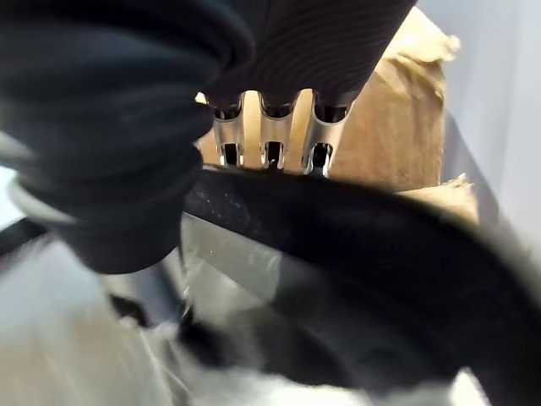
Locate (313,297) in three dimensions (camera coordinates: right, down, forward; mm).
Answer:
(28, 41, 134)

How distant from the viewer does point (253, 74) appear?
0.08m

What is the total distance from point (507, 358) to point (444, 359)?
2.5cm

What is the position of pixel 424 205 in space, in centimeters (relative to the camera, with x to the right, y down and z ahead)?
(8.4, -0.5, 13.4)

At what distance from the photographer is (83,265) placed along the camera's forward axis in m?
0.07

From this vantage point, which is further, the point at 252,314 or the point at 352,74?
the point at 252,314

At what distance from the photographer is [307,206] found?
5.30 inches

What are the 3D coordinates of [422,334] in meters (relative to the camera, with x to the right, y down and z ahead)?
(0.076, 0.055, 0.124)

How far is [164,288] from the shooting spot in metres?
0.09

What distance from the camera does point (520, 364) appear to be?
111mm

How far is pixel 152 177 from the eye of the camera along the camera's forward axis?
62mm

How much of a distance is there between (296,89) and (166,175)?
51 millimetres

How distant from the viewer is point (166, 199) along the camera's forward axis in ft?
0.22

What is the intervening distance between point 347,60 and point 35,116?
0.239 feet

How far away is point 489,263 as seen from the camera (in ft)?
0.42

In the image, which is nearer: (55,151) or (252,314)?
(55,151)

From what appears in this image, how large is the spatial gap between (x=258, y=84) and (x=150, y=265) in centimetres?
6.4

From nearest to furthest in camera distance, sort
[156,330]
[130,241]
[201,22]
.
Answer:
[201,22]
[130,241]
[156,330]

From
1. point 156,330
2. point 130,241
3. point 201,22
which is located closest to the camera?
point 201,22

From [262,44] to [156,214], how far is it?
0.160 feet

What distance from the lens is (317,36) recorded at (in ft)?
0.21

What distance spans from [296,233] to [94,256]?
9.3cm
